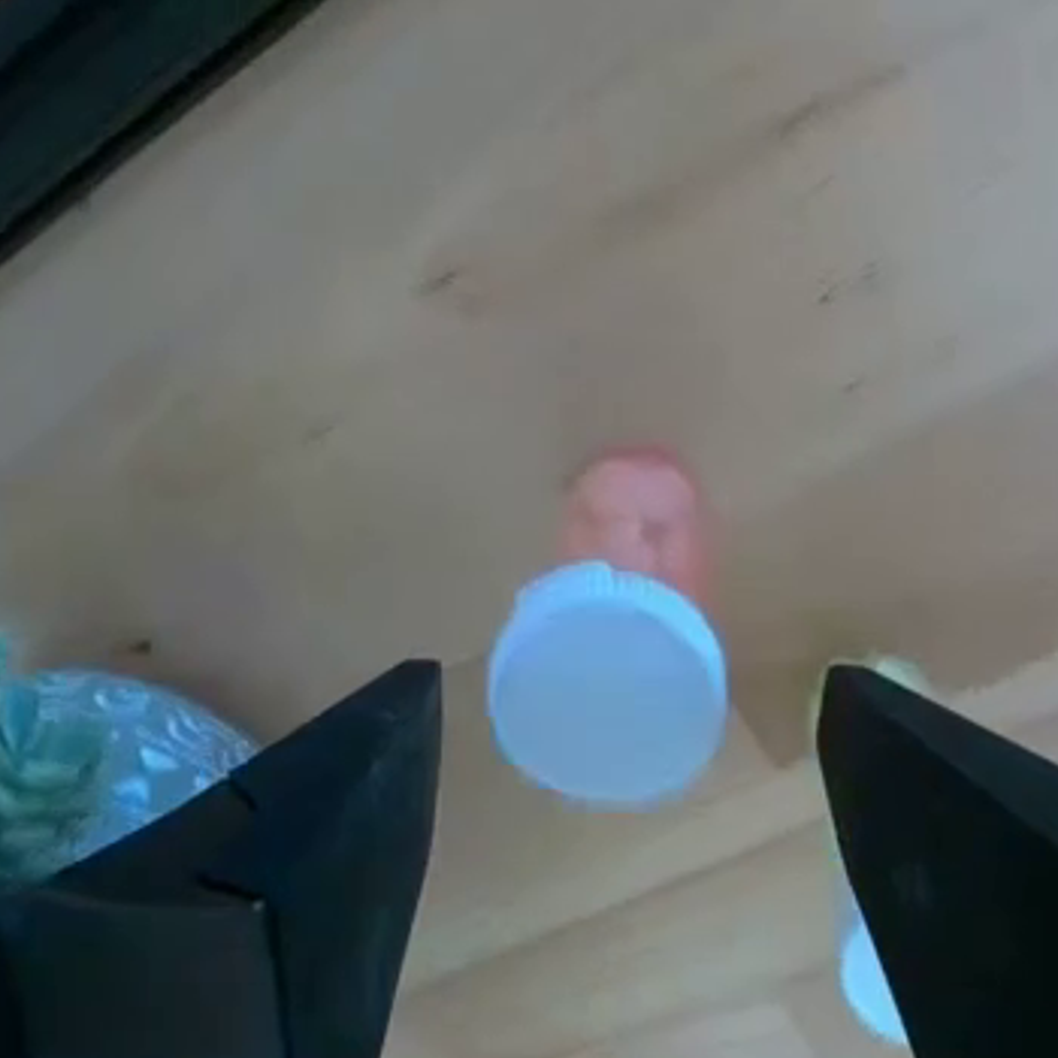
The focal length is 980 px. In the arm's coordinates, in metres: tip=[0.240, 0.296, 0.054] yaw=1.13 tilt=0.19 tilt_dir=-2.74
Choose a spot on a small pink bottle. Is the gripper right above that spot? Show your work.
Small pink bottle: pixel (609, 663)
Going straight down, the gripper lands at: (637, 714)
Error right in the image ≈ -0.003 m
Error up in the image ≈ 0.008 m
Image right, in the arm's axes = (cos(yaw), sin(yaw)) = (cos(1.13), sin(1.13)) = (0.427, 0.904)
Image up, in the arm's axes = (-sin(yaw), cos(yaw)) = (-0.904, 0.427)
Move = error right * image right + error up * image up = -0.003 * (0.427, 0.904) + 0.008 * (-0.904, 0.427) = (-0.009, 0.001) m
New position = tip + move = (0.240, 0.296) + (-0.009, 0.001) = (0.231, 0.297) m
Length of the move = sqrt((-0.009)^2 + 0.001^2) = 0.009 m
Lined up (within 0.02 m)? 0.009 < 0.02, so yes
